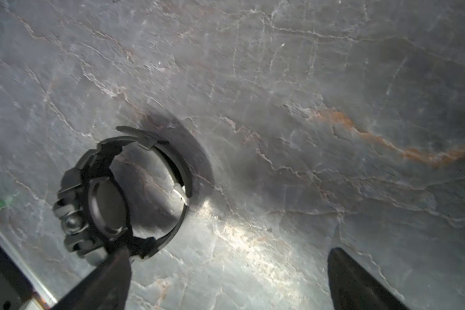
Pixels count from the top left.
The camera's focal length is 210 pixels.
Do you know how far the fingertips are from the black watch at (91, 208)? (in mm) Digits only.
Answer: 82
